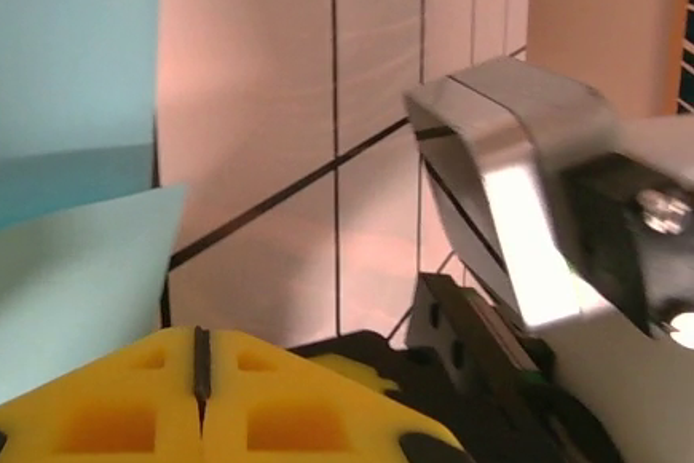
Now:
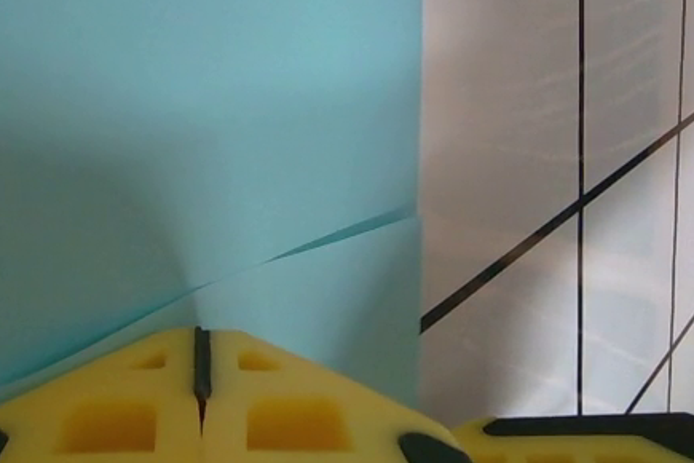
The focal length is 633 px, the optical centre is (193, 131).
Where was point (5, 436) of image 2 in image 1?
on the gripper
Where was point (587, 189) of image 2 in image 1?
[342, 152]
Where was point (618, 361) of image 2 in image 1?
[374, 314]
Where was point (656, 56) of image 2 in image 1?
[402, 51]
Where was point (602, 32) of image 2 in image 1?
[352, 23]
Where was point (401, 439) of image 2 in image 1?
on the gripper
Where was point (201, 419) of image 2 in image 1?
on the gripper
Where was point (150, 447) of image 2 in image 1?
on the gripper
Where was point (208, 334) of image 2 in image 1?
on the gripper
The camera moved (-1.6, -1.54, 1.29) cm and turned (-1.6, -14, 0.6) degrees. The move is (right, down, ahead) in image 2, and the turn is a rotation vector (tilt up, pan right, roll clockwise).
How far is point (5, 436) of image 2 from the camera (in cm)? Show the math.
Match in image 1: it moves with the camera, so can't triangulate
Depth by eye: about 6.4 cm
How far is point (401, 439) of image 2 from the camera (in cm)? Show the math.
Match in image 1: it moves with the camera, so can't triangulate
Depth by eye: about 6.3 cm
